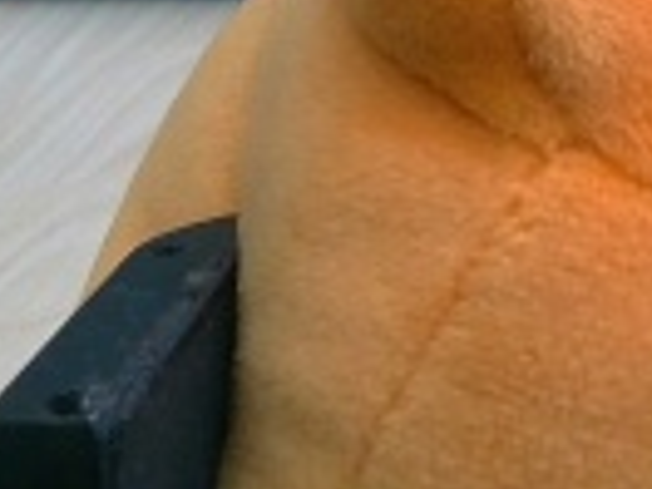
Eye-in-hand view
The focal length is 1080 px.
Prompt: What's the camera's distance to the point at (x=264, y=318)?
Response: around 0.084 m

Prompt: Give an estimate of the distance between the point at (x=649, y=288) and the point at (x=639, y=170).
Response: around 0.008 m

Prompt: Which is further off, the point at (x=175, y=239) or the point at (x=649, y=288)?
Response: the point at (x=175, y=239)

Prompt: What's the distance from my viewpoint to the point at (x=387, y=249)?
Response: around 0.077 m

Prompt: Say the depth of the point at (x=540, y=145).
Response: around 0.074 m

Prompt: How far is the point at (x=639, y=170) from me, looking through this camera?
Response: around 0.072 m

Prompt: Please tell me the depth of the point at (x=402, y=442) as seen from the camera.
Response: around 0.075 m

